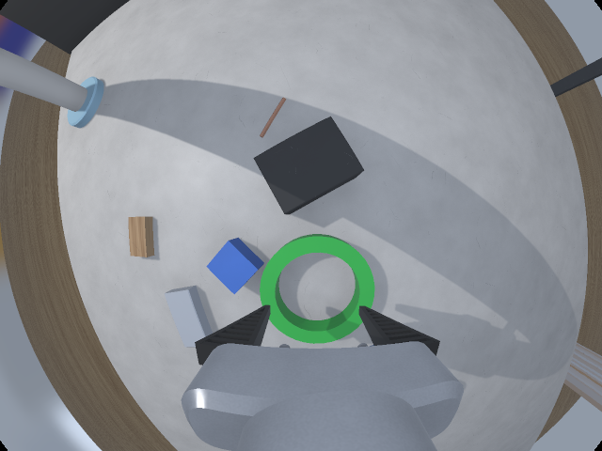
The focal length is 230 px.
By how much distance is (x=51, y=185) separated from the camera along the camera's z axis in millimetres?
1117

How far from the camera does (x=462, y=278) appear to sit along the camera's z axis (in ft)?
0.69

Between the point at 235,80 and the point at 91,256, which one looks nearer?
the point at 235,80

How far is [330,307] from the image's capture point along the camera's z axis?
0.22 metres

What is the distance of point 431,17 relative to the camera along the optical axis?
195mm

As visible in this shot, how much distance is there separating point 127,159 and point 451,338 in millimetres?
465

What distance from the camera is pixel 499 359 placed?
212mm

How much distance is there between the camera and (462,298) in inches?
8.37

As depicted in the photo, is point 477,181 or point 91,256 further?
point 91,256

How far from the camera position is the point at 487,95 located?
0.20 metres

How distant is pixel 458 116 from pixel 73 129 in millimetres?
582

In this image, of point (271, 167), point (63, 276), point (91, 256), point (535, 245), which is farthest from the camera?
point (63, 276)

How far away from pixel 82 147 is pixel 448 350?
0.60 m

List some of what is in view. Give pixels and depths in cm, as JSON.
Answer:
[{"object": "box", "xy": [308, 165], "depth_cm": 17.5}, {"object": "block", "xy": [234, 264], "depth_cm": 19.7}]

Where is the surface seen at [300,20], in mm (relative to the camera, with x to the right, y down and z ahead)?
(-1, -258, 208)

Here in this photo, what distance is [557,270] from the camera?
19.9cm

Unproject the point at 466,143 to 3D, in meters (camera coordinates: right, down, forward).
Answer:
(0.189, -0.094, 0.204)

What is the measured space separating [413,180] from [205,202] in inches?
8.43
